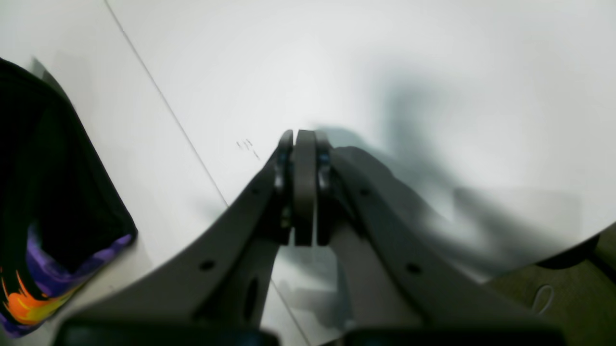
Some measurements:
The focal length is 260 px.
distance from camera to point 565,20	101 mm
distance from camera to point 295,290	163 mm
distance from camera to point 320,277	156 mm
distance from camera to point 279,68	146 mm
